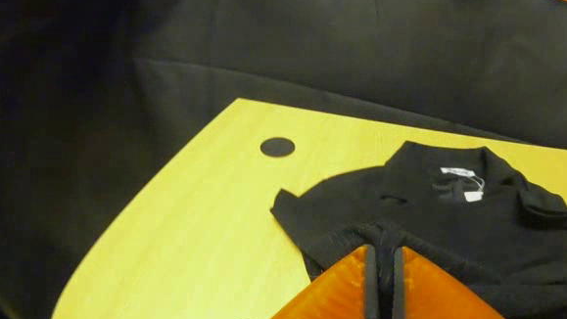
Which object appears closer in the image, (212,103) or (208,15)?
(208,15)

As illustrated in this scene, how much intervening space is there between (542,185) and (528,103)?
10.41 inches

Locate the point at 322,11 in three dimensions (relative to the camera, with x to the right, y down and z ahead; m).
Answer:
(0.064, -0.351, 0.584)

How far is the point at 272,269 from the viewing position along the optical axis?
0.28 m

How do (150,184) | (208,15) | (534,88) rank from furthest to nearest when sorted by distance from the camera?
(208,15), (534,88), (150,184)

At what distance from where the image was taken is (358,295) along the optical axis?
0.338 ft

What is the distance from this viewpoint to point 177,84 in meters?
0.77

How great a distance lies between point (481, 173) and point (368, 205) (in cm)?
19.3

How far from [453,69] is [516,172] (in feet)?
1.02

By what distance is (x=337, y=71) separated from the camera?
2.112 ft

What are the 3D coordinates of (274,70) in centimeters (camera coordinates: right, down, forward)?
(-2.8, -22.8, 69.6)

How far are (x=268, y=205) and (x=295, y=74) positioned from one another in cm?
43.4

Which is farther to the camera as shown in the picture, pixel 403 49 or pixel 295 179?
pixel 403 49

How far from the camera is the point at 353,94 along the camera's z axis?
2.161 feet

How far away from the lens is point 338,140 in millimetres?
478

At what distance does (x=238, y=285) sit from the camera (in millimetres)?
262

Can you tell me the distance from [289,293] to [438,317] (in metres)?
0.19

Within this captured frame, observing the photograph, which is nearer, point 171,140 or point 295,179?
point 295,179

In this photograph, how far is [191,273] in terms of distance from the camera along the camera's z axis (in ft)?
0.89

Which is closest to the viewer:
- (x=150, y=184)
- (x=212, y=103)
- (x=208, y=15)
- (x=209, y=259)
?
(x=209, y=259)

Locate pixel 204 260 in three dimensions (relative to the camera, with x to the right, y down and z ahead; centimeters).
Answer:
(-8.3, 11.0, 28.2)

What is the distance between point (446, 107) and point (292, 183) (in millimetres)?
418

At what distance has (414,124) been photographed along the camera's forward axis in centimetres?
63.8
